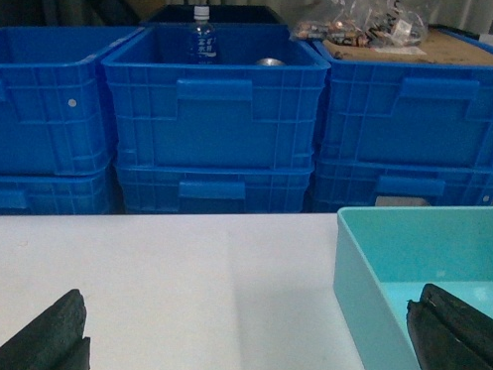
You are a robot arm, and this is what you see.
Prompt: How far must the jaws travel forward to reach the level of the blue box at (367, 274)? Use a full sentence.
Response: The blue box at (367, 274) lies ahead of the gripper tips, along the gripper axis, by 18.8 cm.

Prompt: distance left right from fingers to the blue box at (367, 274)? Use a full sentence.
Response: Lining my fingers up with the blue box at (367, 274) takes a sideways move of 12.1 cm right.

